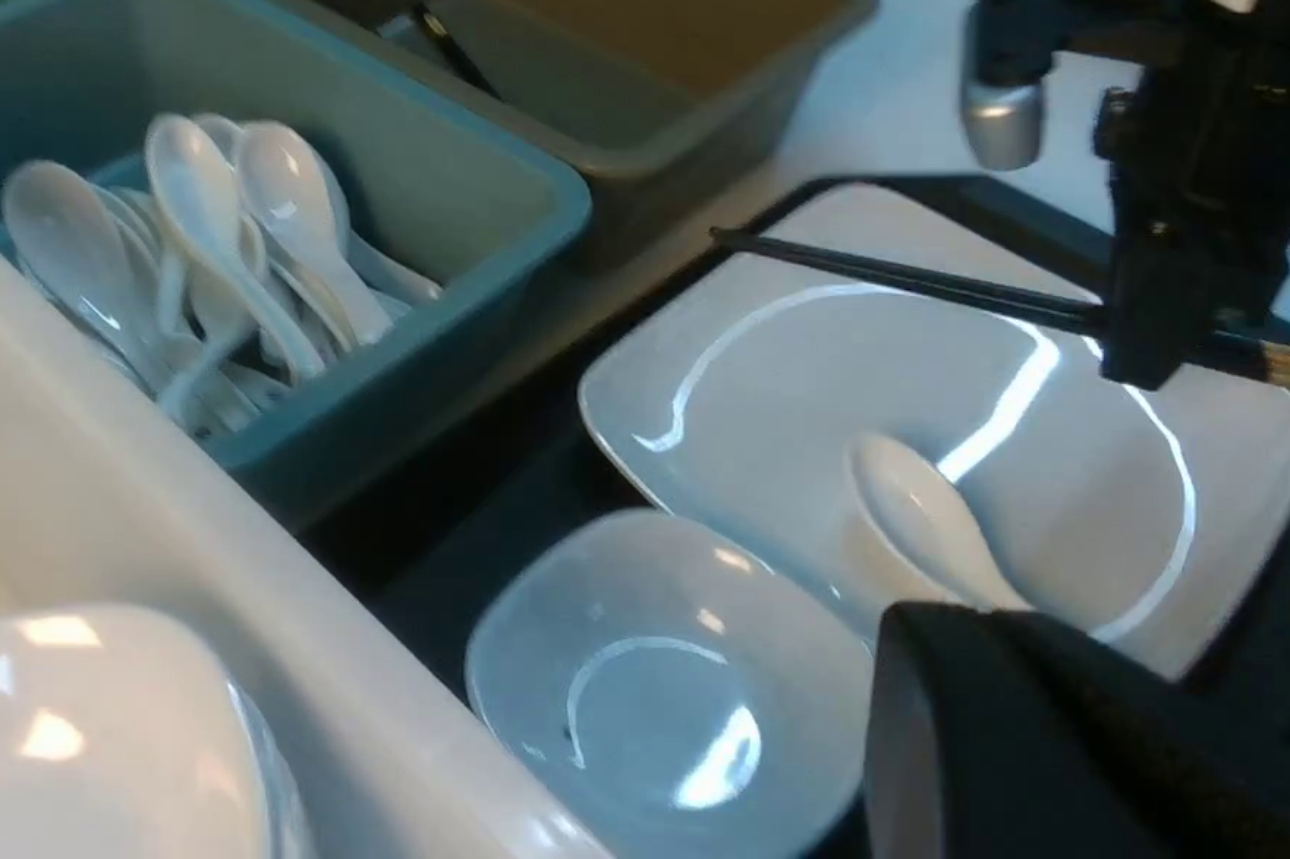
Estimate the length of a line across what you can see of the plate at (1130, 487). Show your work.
True span ≈ 27.5 cm
Edges: (582, 385), (1264, 561)
Span in pixels = √((1264 - 582)² + (561 - 385)²) = 704 px
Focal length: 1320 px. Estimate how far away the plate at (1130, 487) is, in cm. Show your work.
Depth = focal length × true span / span in pixels = 1320 × 27.5 / 704 = 51.6 cm
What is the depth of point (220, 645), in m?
0.356
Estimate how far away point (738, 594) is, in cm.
48.9
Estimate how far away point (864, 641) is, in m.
0.468
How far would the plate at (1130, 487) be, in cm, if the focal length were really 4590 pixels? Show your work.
Depth = focal length × true span / span in pixels = 4590 × 27.5 / 704 = 179.3 cm
